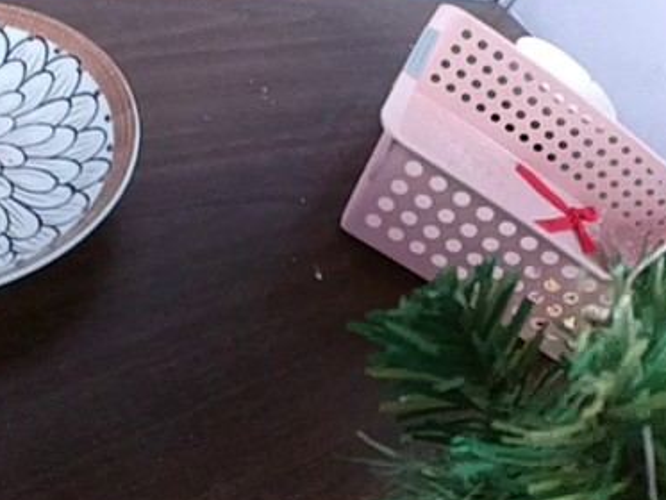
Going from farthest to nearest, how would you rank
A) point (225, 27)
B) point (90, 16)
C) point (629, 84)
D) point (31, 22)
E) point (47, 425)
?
point (629, 84) > point (225, 27) > point (90, 16) > point (31, 22) > point (47, 425)

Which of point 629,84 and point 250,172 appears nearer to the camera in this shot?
point 250,172

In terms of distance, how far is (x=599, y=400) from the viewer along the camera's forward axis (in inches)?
3.57

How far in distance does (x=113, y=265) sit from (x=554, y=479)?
24.0 centimetres

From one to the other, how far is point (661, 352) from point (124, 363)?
22.3 centimetres

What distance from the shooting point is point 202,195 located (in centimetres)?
33.0

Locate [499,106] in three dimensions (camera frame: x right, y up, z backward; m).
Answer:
(0.136, 0.120, -0.475)

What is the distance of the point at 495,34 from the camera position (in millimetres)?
440

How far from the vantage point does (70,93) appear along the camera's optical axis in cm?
30.7

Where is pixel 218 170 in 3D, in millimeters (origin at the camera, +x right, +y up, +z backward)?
(-67, 47, -347)

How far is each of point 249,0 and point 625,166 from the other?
0.35 meters

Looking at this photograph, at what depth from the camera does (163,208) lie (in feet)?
1.03

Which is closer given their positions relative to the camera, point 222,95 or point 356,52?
point 222,95

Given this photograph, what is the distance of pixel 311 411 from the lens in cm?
27.8

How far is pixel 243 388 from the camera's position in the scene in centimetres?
27.1

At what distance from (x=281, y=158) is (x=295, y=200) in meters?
0.04

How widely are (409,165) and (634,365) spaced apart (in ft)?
0.72

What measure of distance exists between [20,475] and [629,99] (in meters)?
0.77

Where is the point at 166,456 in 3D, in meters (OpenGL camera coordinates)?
(-0.071, -0.086, -0.236)

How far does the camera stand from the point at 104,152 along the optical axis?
28.7 cm

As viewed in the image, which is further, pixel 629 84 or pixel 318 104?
pixel 629 84

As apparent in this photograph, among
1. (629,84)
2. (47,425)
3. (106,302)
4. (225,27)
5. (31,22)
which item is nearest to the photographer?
(47,425)

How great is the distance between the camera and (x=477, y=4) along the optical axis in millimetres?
736
